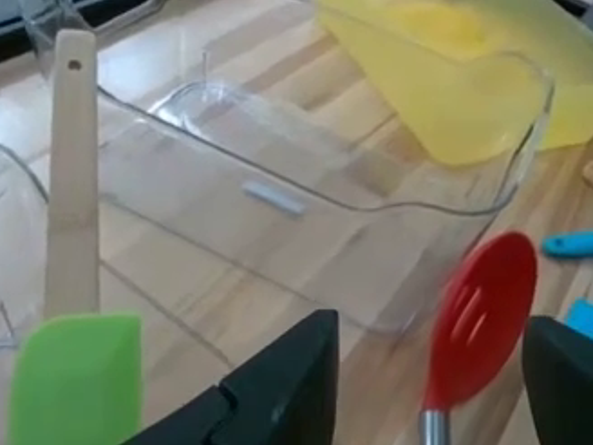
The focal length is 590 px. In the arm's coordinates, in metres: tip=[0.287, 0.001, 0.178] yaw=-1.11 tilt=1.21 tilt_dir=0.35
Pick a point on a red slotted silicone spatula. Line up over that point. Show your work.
Red slotted silicone spatula: at (478, 326)
Going straight down, the gripper lands: below the picture
Gap right in the picture ~ 0.085 m
Gap up in the picture ~ 0.135 m
Picture right, in the arm's axes = (cos(yaw), sin(yaw)) = (cos(-1.11), sin(-1.11)) = (0.445, -0.896)
Picture up, in the arm's axes = (-sin(yaw), cos(yaw)) = (0.896, 0.445)
Move = gap right * picture right + gap up * picture up = 0.085 * (0.445, -0.896) + 0.135 * (0.896, 0.445) = (0.159, -0.016) m
New position = tip + move = (0.287, 0.001) + (0.159, -0.016) = (0.446, -0.015) m
Length of the move = sqrt(0.159**2 + (-0.016)**2) = 0.160 m
Lined up before moving (within 0.02 m)? 0.160 >= 0.02, so no
